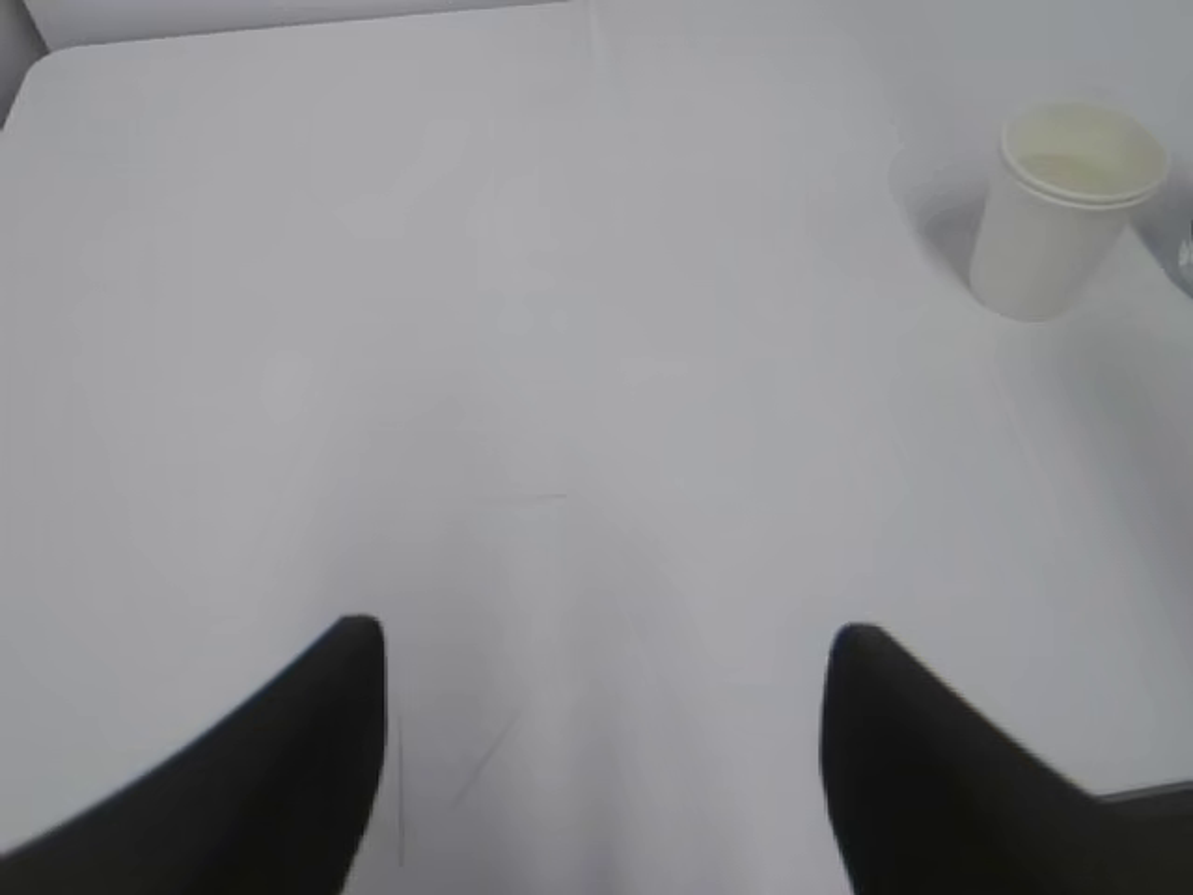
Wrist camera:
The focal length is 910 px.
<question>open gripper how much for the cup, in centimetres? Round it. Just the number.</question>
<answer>7</answer>
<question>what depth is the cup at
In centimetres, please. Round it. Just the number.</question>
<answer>40</answer>
